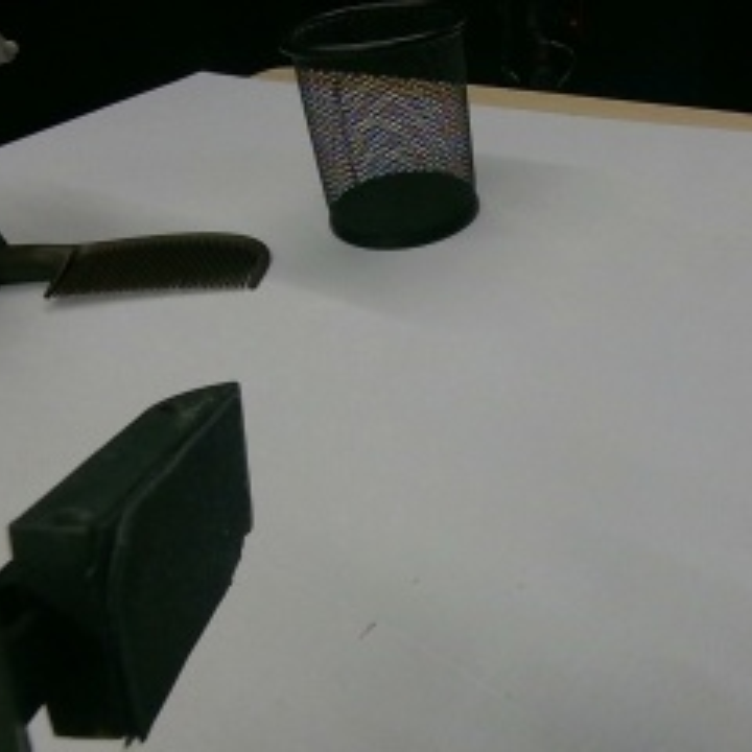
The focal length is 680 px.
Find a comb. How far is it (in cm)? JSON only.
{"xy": [183, 258], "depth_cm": 35.5}
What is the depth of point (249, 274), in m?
0.34
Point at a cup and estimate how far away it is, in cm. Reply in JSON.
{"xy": [374, 54], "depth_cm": 28.8}
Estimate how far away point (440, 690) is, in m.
0.17
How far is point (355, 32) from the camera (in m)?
0.35
